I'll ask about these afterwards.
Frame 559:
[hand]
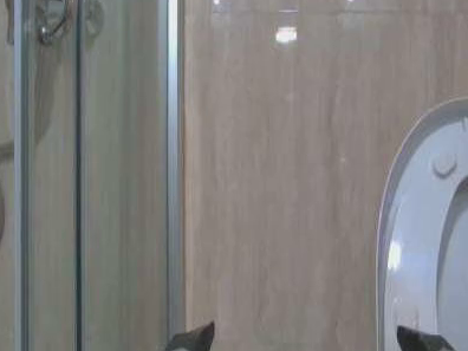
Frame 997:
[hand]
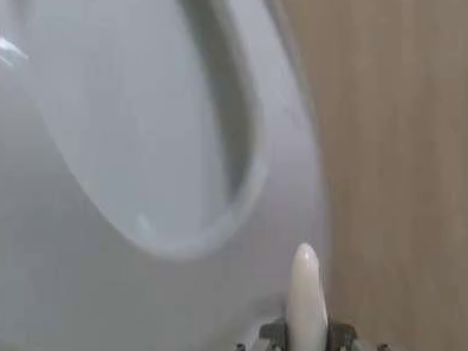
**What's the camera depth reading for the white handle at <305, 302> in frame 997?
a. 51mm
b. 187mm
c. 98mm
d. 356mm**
b.

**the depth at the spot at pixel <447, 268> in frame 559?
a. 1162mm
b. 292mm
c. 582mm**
c.

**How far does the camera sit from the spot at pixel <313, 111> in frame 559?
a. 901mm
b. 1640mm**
a.

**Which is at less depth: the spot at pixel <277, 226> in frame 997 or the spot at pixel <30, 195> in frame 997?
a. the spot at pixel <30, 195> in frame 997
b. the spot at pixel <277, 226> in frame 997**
a.

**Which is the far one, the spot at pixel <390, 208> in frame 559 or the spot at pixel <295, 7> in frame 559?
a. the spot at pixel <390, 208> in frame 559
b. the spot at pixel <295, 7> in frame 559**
b.

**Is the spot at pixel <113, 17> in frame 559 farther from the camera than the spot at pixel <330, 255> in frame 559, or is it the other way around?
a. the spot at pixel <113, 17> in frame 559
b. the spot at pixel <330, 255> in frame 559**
b.

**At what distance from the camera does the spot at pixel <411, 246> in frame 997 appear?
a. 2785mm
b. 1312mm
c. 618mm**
c.

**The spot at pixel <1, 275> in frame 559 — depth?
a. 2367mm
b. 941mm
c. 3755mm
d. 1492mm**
b.

